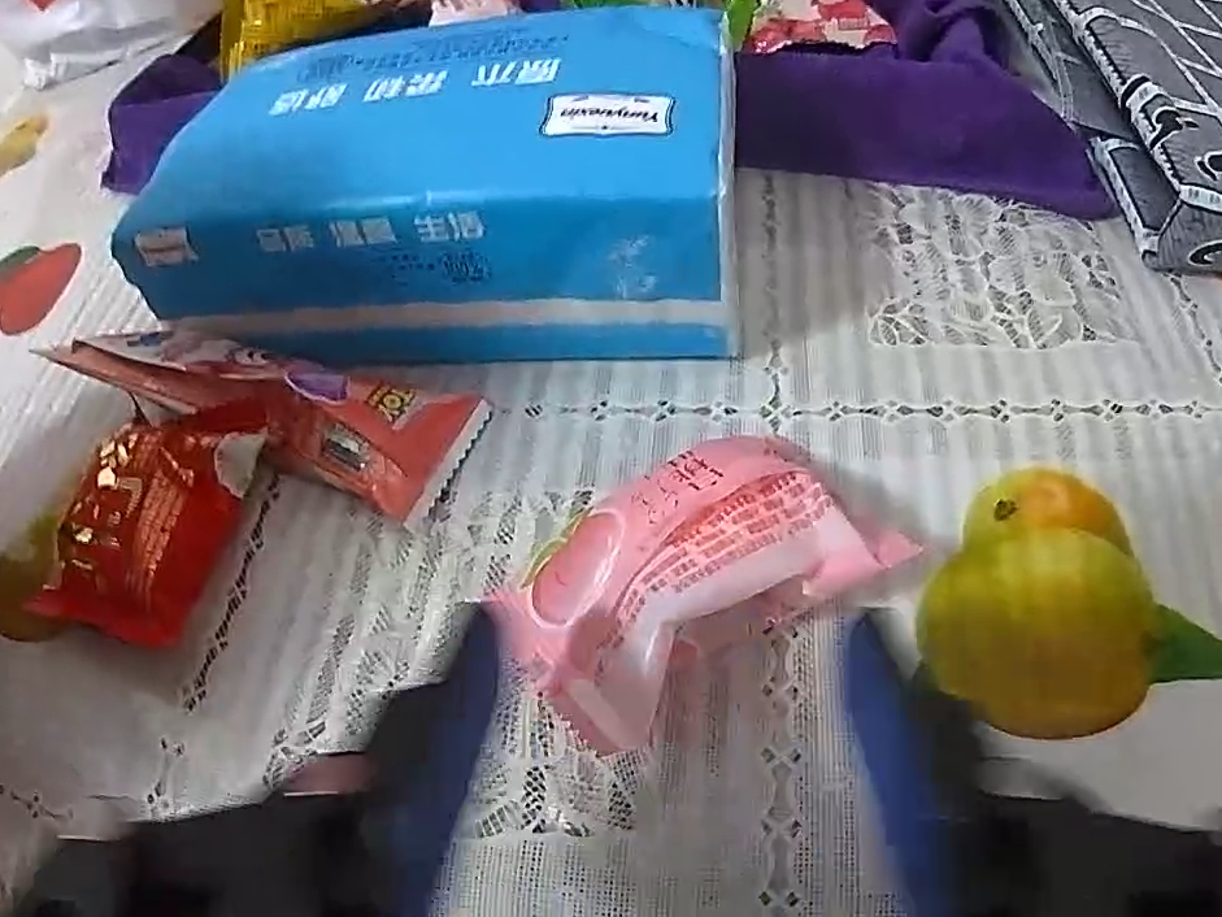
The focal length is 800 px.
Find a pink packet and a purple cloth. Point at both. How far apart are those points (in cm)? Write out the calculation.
Pink packet: pixel (725, 542), depth ≈ 13.2 cm
Purple cloth: pixel (155, 101), depth ≈ 26.6 cm
Gap in the image plane ≈ 27.4 cm
Depth gap = 26.6 - 13.2 = 13.4 cm
Straight-line distance = sqrt(gap in the image plane^2 + depth gap^2) = sqrt(27.4^2 + 13.4^2) = 30.5 cm
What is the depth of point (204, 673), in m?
0.15
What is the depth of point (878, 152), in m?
0.23
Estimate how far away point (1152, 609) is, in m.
0.14
